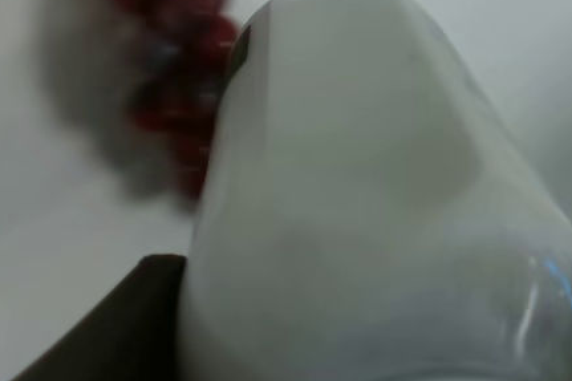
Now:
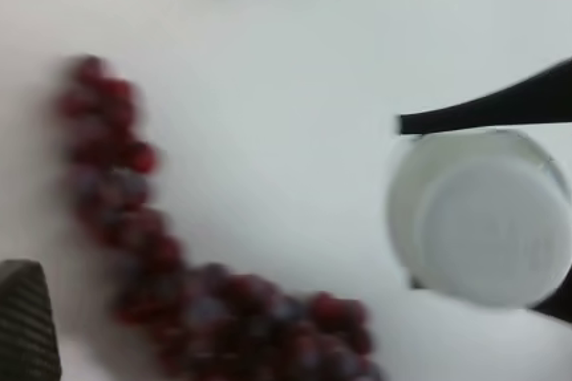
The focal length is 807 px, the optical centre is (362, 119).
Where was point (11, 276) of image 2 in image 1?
on the gripper
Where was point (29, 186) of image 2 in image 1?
out of view
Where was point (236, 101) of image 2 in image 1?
out of view
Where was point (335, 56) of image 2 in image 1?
out of view
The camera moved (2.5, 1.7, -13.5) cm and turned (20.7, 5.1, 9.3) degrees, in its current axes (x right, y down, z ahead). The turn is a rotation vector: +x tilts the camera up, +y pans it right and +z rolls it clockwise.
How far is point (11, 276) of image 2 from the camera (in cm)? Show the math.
In image 1: it moves with the camera, so can't triangulate
Depth by eye ~ 10.9 cm
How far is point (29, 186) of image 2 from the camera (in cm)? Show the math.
In image 1: out of view, so can't triangulate
Depth by eye ~ 38.6 cm
